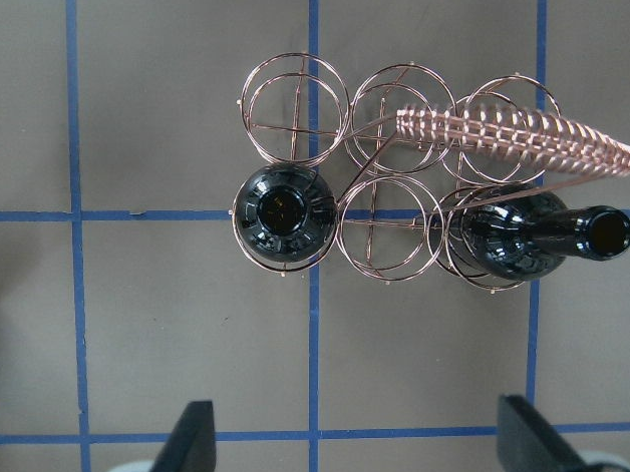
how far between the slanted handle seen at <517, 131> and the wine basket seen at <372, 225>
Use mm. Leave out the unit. 325
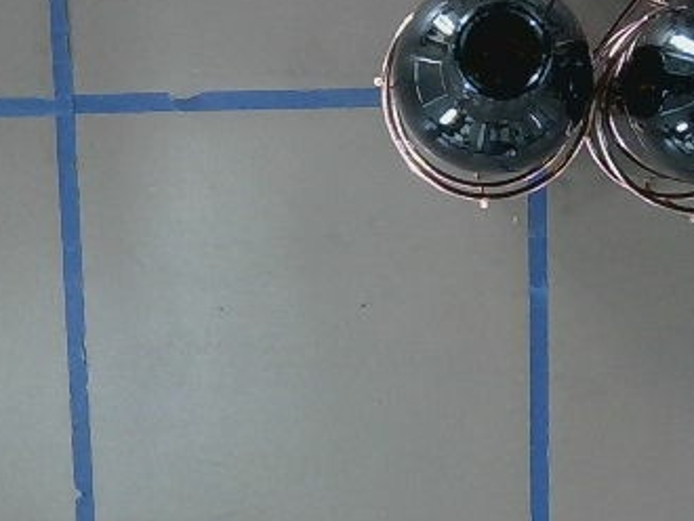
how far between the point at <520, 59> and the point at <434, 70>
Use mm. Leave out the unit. 80
